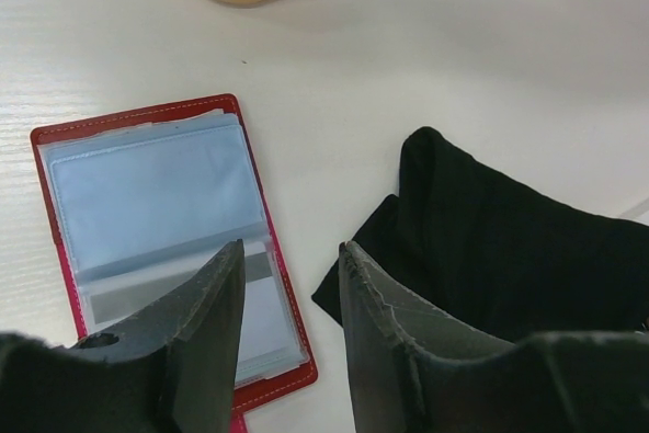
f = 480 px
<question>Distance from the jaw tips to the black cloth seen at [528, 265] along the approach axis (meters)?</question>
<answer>0.054 meters</answer>
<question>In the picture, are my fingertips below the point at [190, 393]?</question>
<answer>No</answer>
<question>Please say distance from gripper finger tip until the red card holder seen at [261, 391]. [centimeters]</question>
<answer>11.1 centimeters</answer>
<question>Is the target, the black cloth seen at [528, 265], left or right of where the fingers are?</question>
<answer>Right</answer>
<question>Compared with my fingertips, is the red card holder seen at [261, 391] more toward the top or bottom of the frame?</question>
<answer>Bottom</answer>
